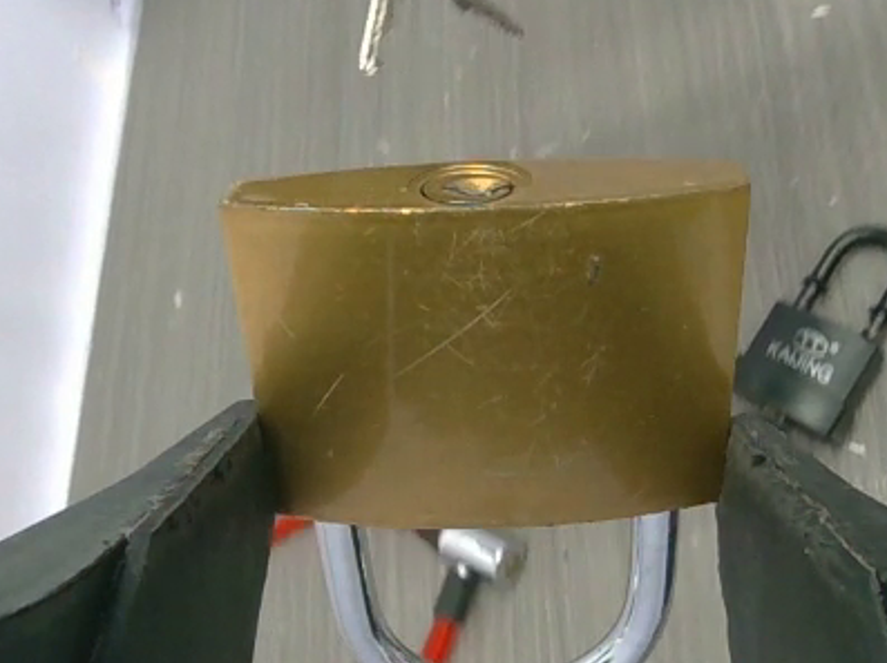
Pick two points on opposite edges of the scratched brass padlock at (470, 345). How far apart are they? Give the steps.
Actual size ≈ 6.6 cm
Edges: (246, 352), (737, 337)
Apparent size = √((737 − 246)² + (352 − 337)²) = 491 px
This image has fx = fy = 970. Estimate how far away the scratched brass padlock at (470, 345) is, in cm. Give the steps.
Distance = focal length × actual size / apparent size = 970 × 6.6 / 491 = 13.0 cm
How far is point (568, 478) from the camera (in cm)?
13.3
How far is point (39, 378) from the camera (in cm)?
76.9
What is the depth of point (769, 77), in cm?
51.3
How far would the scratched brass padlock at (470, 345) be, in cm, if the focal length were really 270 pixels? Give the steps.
Distance = focal length × actual size / apparent size = 270 × 6.6 / 491 = 3.6 cm
